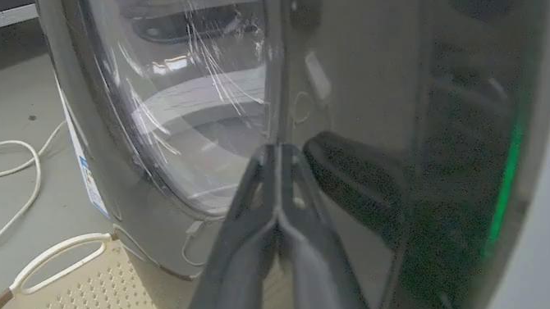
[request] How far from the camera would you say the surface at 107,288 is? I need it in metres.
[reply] 0.532 m
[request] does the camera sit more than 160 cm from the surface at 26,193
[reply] no
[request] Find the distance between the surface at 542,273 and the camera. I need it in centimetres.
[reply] 22.7 cm
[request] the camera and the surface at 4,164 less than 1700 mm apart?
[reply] yes
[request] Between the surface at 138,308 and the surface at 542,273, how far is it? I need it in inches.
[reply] 20.1 in
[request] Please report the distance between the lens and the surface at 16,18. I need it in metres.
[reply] 1.021 m
